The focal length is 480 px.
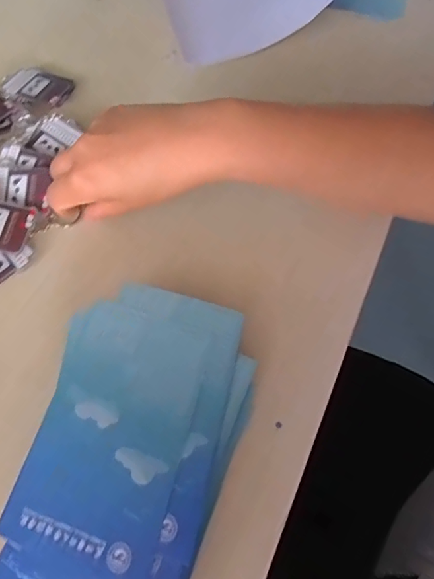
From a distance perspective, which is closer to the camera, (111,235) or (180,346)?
(180,346)

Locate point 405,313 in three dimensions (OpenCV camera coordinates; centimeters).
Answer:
(42.5, 4.2, 120.7)

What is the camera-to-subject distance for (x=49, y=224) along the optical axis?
0.34m

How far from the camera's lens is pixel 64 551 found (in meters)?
0.26

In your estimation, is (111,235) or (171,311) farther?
(111,235)

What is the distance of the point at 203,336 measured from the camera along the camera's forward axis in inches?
11.89

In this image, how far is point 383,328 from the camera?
48.40 inches

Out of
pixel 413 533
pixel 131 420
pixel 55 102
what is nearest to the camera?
pixel 131 420

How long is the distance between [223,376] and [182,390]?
0.03 meters

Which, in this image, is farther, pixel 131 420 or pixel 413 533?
pixel 413 533

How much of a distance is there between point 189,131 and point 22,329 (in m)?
0.17

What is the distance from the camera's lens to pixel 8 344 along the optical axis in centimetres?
31.0

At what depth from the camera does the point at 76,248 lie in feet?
1.12

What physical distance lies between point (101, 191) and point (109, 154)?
23 mm

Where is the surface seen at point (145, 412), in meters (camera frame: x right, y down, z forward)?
(-0.042, 0.066, 0.283)

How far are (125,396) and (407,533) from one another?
0.27 meters

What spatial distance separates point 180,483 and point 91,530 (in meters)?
0.05

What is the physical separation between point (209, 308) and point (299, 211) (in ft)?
0.31

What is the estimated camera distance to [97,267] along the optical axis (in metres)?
0.34

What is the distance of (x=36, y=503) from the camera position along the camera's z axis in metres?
0.26

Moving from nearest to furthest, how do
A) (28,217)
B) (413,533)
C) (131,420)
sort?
(131,420)
(28,217)
(413,533)

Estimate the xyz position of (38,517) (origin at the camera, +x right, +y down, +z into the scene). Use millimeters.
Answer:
(-93, 114, 261)

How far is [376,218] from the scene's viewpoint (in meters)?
0.34
